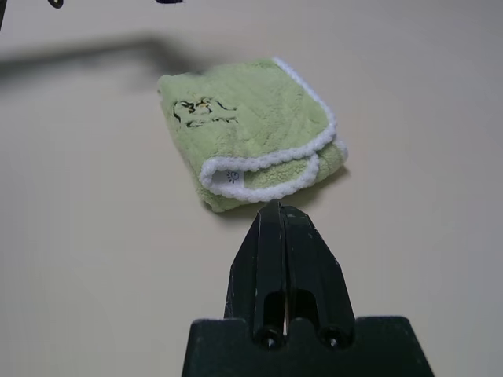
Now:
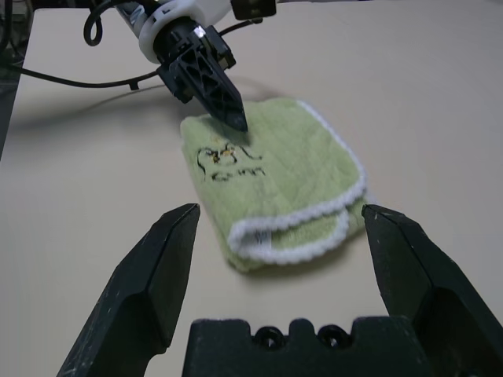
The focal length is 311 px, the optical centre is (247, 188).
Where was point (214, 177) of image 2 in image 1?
[188, 125]
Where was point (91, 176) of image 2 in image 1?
[67, 128]
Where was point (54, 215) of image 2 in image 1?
[30, 163]
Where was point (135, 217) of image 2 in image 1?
[111, 164]
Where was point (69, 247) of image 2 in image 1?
[45, 190]
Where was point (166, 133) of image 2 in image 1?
[142, 91]
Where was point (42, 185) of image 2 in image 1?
[16, 137]
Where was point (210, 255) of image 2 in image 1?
[184, 197]
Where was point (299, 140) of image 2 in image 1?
[272, 94]
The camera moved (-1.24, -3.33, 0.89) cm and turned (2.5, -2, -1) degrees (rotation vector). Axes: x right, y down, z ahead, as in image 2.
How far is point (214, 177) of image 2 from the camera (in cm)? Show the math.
Same point in image 1: (188, 125)
Lens distortion: small
With the camera's turn undone = (188, 125) rotated by (-2.5, 2, 1) degrees = (201, 138)
Shift in y = 138 − 177 = -39 px
Pixels from centre = 138 − 188 = -50 px
Depth = (focal length × move down − pixels from centre × move ahead) ÷ shift = (311 × (-3.33) − (-50) × 0.89) ÷ (-39) = (-1035.63 − (-44.5)) ÷ (-39) = -991.13 ÷ (-39) = 25.4 cm
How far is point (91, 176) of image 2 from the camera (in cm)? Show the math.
Same point in image 1: (67, 128)
Lens distortion: small
With the camera's turn undone = (67, 128) rotated by (-2.5, 2, 1) degrees = (83, 140)
Shift in y = 140 − 176 = -36 px
Pixels from centre = 140 − 188 = -48 px
Depth = (focal length × move down − pixels from centre × move ahead) ÷ shift = (311 × (-3.33) − (-48) × 0.89) ÷ (-36) = (-1035.63 − (-42.72)) ÷ (-36) = -992.91 ÷ (-36) = 27.6 cm
